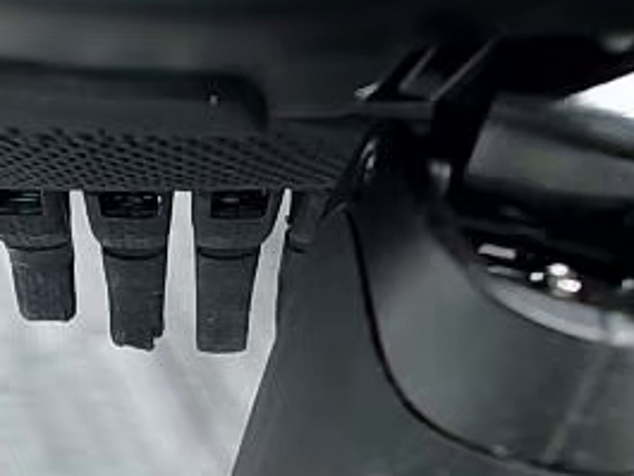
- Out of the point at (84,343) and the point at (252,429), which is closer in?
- Weighing the point at (84,343) against the point at (252,429) for camera distance, the nearer is the point at (252,429).
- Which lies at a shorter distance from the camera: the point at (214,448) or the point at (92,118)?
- In the comparison between the point at (214,448) and the point at (92,118), the closer to the camera is the point at (92,118).
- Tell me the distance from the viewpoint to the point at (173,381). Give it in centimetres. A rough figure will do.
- Relative to the camera, the point at (173,381) sits at a depth of 61 cm.
